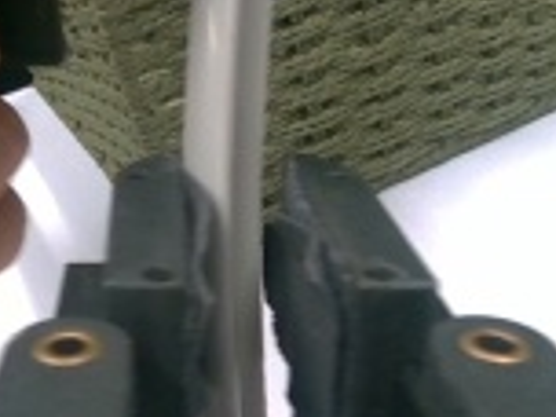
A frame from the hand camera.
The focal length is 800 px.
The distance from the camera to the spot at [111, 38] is 25.7 cm.
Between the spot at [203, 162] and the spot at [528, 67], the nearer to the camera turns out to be the spot at [203, 162].
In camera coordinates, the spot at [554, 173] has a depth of 31.8 cm.
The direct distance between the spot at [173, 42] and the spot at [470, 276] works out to 12.7 cm.
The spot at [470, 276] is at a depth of 27.7 cm.
